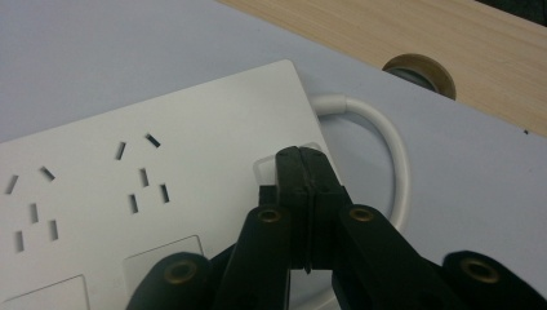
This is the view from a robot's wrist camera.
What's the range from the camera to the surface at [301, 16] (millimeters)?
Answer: 195 mm
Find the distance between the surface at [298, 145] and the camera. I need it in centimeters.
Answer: 12.1 cm
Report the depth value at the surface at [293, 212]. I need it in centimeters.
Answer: 7.7 cm
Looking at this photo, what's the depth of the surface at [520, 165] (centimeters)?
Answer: 14.2 cm
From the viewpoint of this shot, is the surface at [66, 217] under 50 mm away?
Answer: no
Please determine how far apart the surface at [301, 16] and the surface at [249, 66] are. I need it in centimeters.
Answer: 6.8 cm
